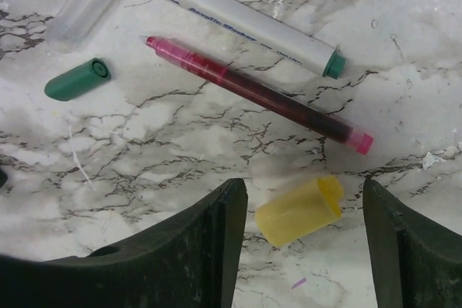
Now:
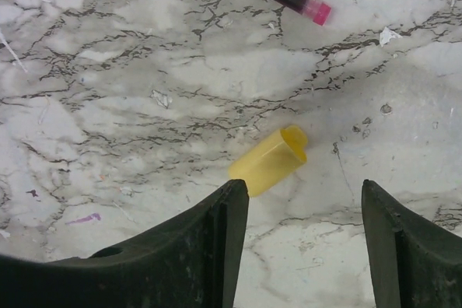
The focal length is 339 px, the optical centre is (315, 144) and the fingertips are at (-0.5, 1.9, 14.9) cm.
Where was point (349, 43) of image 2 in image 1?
[392, 166]
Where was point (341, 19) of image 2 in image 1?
[383, 146]
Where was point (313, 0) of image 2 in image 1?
[356, 132]
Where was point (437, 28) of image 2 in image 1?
out of view
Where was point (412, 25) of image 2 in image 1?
[456, 150]
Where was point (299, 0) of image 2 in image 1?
[342, 132]
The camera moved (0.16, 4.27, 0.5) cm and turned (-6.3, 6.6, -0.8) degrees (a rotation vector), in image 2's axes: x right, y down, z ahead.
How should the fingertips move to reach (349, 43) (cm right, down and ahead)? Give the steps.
In image 1: (392, 166)
Lens distortion: small
Without the rotation = (392, 166) rotated by (6.3, -6.6, 0.8) degrees = (352, 129)
Parallax in y = 129 - 43 = 86 px
Pixels from centre = 129 - 144 = -15 px
Depth = (focal length * move down - pixels from centre * move ahead) / parallax = (339 * 4.27 - (-15) * 0.5) / 86 = (1447.53 - (-7.5)) / 86 = 1455.03 / 86 = 16.9 cm
Right of the camera = (x - centre x) * depth / focal length = (349 - 315) * 16.9 / 339 = 1.7 cm
Down from the camera = (y - centre y) * depth / focal length = (43 - 144) * 16.9 / 339 = -5.0 cm
From the fingertips = (right, down, depth) - fingertips = (1.7, -5.0, 16.9) - (-0.5, 1.9, 14.9) = (2.2, -6.9, 2.0) cm
Between the fingers? no
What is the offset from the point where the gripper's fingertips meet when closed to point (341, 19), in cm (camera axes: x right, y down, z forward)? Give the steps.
In image 1: (383, 146)
Lens distortion: small
Without the rotation = (383, 146) rotated by (6.3, -6.6, 0.8) degrees = (344, 109)
Parallax in y = 109 - 19 = 90 px
Pixels from centre = 109 - 144 = -35 px
Depth = (focal length * move down - pixels from centre * move ahead) / parallax = (339 * 4.27 - (-35) * 0.5) / 90 = (1447.53 - (-17.5)) / 90 = 1465.03 / 90 = 16.3 cm
Right of the camera = (x - centre x) * depth / focal length = (341 - 315) * 16.3 / 339 = 1.3 cm
Down from the camera = (y - centre y) * depth / focal length = (19 - 144) * 16.3 / 339 = -6.0 cm
From the fingertips = (right, down, depth) - fingertips = (1.3, -6.0, 16.3) - (-0.5, 1.9, 14.9) = (1.8, -7.9, 1.4) cm
Between the fingers? no
